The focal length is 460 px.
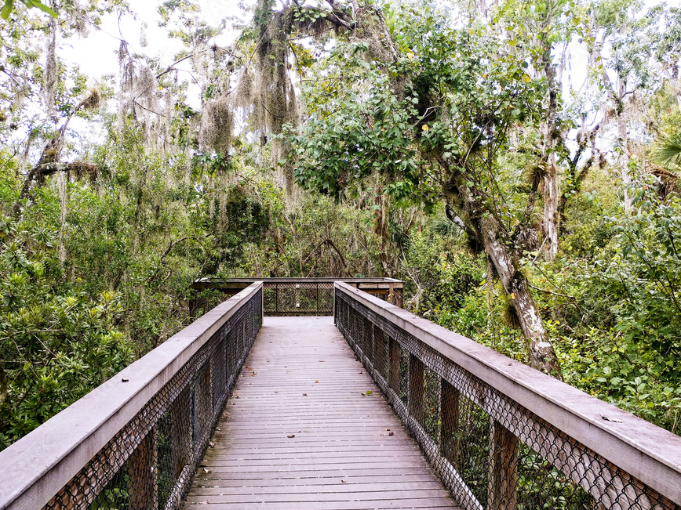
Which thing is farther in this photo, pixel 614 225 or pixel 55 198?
pixel 55 198

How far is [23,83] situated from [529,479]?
31.8 feet

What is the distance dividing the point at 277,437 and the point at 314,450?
15.6 inches

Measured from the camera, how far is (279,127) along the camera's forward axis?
7516 millimetres

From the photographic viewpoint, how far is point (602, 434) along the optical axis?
4.59 feet

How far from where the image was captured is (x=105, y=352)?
419cm

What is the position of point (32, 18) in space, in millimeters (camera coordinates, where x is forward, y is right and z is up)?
(8910, -5982, 4598)

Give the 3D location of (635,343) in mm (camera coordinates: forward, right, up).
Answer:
(4233, 2708, -814)

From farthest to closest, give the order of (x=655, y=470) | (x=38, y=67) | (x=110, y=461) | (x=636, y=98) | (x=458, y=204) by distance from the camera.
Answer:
(x=636, y=98), (x=38, y=67), (x=458, y=204), (x=110, y=461), (x=655, y=470)

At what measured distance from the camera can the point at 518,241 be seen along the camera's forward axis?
7379 millimetres

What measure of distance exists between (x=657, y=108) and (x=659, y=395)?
14.3 metres

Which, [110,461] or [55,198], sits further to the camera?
[55,198]

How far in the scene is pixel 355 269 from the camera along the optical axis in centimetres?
1574

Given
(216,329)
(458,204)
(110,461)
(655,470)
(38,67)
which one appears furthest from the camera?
(38,67)

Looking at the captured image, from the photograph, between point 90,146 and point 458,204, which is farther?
point 90,146

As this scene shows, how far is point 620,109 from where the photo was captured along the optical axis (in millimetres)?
12212

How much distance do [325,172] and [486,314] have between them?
523 centimetres

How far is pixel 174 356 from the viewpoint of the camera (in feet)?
7.87

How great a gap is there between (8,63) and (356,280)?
8084 mm

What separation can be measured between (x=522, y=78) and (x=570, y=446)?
4.73 metres

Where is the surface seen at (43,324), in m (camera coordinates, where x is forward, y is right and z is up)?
(3.98, -2.60, -0.61)

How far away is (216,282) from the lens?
10.1 meters

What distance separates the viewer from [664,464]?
3.75 feet
